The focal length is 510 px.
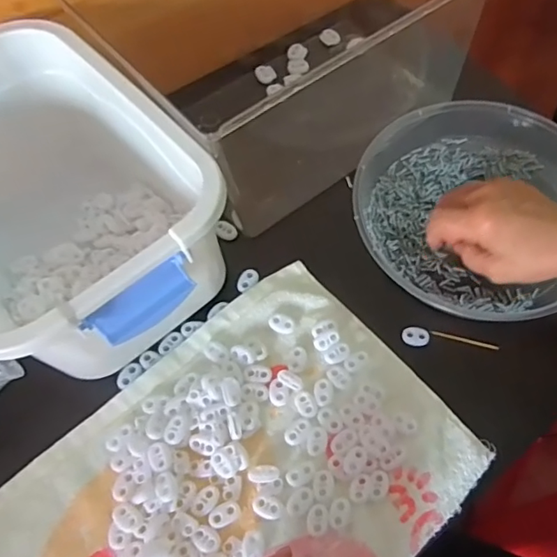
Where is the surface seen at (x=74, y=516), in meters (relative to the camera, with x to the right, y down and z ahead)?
(-0.138, 0.171, 0.381)

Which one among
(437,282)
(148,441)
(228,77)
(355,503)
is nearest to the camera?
(355,503)

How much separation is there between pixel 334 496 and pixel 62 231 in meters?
0.354

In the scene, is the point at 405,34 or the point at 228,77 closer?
the point at 405,34

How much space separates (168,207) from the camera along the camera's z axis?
494mm

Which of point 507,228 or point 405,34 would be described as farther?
point 405,34

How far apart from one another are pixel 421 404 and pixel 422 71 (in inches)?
14.28

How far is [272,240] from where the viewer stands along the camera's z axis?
49.9cm

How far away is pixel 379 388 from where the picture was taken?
1.282 ft

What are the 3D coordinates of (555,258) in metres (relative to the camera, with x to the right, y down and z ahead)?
(0.207, -0.015, 0.351)

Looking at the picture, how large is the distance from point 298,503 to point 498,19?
1161 mm

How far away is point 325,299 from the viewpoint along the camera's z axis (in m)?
0.441

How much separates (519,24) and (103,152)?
101.0cm

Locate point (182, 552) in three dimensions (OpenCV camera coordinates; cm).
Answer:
(-6.3, 19.1, 35.5)

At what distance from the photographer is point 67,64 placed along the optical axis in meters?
0.477

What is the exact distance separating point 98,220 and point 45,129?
0.082 metres

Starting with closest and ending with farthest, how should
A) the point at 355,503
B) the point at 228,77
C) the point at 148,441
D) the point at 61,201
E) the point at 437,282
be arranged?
the point at 355,503
the point at 148,441
the point at 437,282
the point at 61,201
the point at 228,77

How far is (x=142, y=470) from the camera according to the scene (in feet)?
1.258

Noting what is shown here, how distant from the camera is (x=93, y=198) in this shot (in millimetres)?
529

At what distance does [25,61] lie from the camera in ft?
1.555

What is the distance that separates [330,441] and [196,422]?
10.1 cm

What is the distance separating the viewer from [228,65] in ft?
2.045

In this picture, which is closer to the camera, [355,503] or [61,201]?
[355,503]
